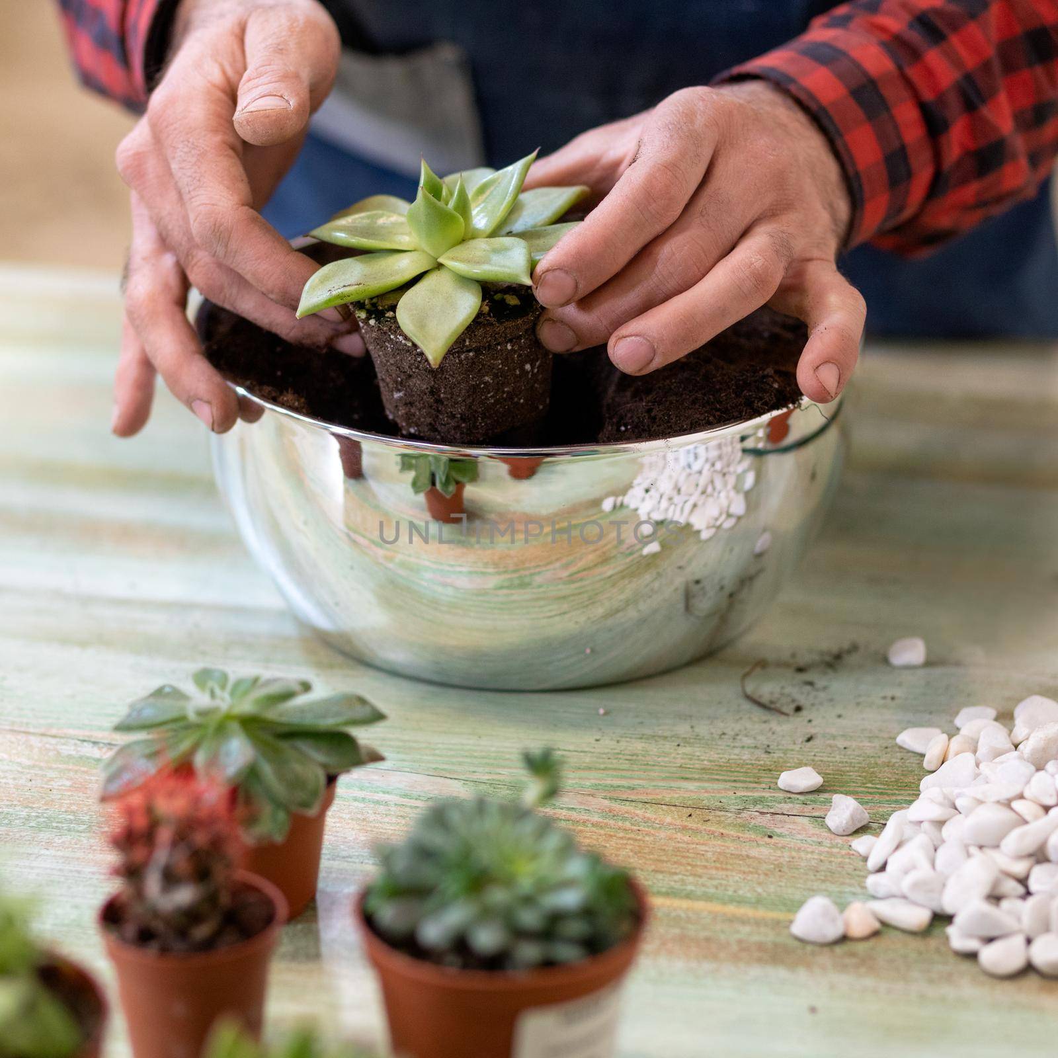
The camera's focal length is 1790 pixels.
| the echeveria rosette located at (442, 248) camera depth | 649 millimetres |
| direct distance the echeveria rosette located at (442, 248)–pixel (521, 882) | 255 millimetres |
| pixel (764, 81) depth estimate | 739 millimetres |
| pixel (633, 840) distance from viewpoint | 642 millimetres |
